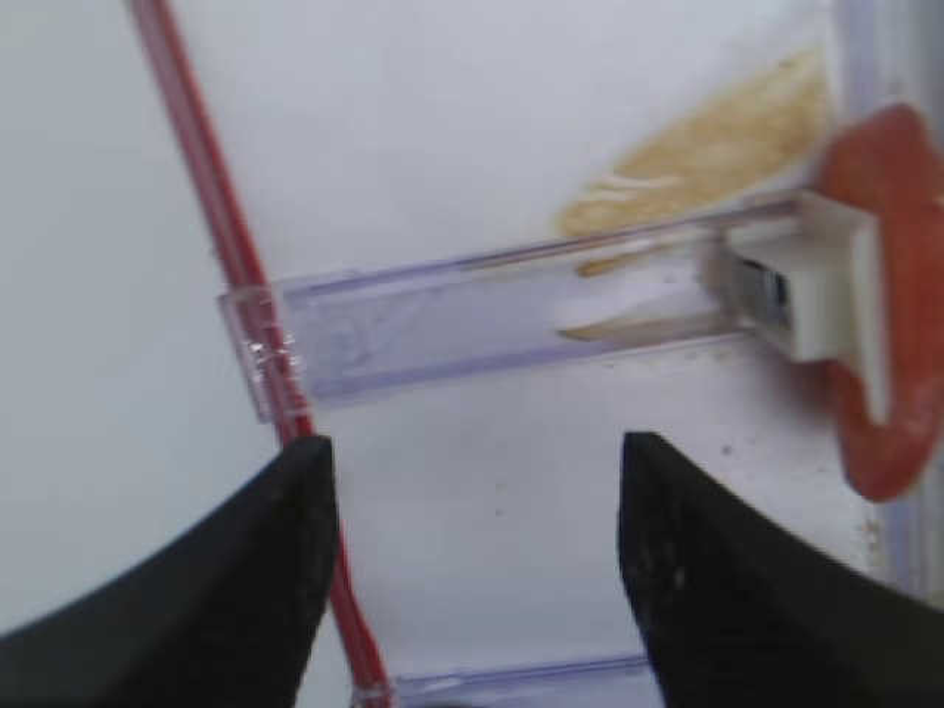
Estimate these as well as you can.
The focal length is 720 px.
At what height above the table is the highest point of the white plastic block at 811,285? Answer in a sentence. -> The top of the white plastic block at 811,285 is 0.05 meters above the table.
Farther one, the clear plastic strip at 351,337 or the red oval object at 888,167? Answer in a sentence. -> Of the clear plastic strip at 351,337 and the red oval object at 888,167, the more remote from the camera is the clear plastic strip.
